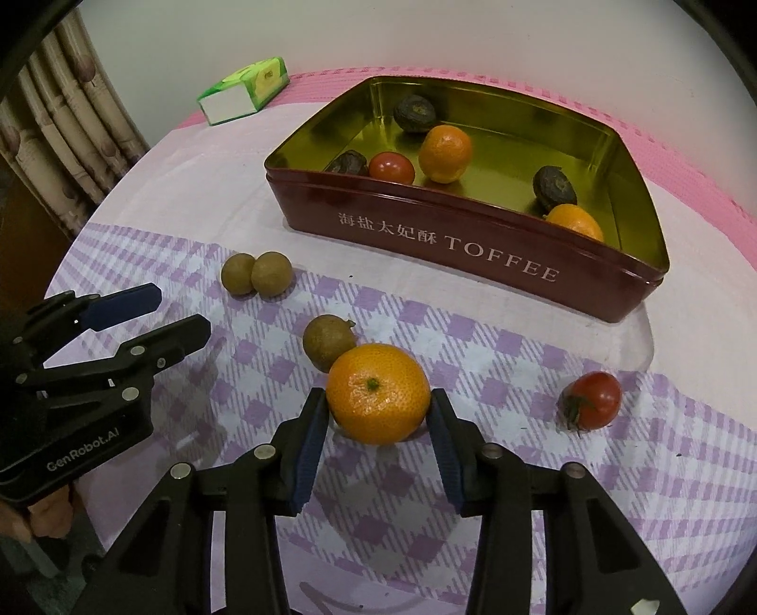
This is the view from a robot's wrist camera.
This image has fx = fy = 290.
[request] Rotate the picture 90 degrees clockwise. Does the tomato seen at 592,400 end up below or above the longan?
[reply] below
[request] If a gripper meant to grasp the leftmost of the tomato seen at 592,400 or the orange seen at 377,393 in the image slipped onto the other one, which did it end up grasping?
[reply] the tomato
